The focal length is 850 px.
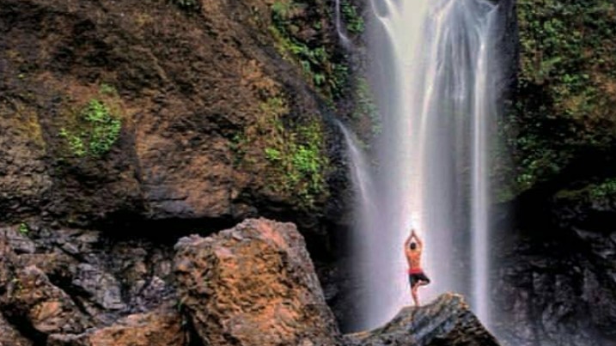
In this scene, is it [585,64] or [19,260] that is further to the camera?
[585,64]

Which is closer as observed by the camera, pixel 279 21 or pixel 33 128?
pixel 33 128

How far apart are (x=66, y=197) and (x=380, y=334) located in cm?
610

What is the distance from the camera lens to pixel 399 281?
60.4ft

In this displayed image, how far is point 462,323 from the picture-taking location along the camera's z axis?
40.2ft

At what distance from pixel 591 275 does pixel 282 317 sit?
389 inches

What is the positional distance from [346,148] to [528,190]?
13.6 feet

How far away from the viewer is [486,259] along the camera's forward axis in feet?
62.1

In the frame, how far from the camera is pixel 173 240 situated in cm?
1609

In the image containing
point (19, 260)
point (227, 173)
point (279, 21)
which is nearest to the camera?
point (19, 260)

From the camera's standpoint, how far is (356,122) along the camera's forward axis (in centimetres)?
1943

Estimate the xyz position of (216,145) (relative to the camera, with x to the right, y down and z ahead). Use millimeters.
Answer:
(-1726, -526, 16379)

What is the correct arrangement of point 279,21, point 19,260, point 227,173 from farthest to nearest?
point 279,21, point 227,173, point 19,260

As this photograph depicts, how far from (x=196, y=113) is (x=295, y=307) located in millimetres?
5838

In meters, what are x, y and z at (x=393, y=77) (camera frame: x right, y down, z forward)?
(2.04, -2.27, 19.98)

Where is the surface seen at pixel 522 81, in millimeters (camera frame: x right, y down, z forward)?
(4754, -2039, 18399)

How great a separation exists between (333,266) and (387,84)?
15.3ft

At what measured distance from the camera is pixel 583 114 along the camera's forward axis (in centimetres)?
1788

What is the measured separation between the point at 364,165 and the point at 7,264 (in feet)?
26.7

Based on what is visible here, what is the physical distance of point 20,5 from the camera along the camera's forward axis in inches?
629

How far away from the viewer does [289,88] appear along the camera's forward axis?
57.8ft

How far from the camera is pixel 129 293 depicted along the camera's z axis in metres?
14.9

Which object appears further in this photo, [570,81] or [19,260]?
[570,81]
